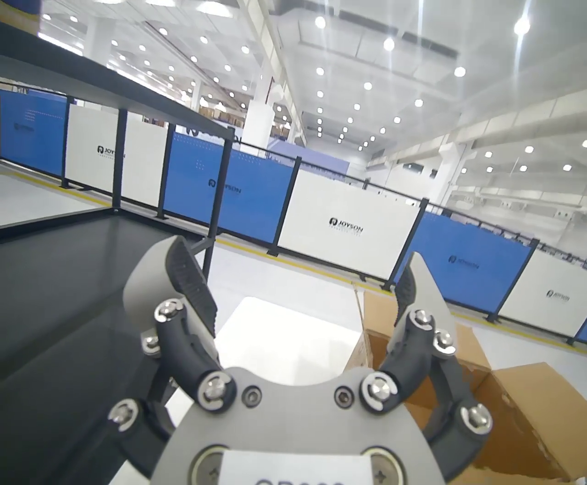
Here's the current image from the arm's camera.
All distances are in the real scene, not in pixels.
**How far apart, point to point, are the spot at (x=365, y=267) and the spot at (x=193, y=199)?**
2.26m

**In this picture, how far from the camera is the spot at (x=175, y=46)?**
4.19m

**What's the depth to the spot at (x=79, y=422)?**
0.39m

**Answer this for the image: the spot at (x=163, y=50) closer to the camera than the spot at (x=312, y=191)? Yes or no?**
no

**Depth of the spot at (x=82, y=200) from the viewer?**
2.31m

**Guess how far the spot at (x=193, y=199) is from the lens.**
2.62m

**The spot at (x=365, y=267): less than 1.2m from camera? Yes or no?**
no

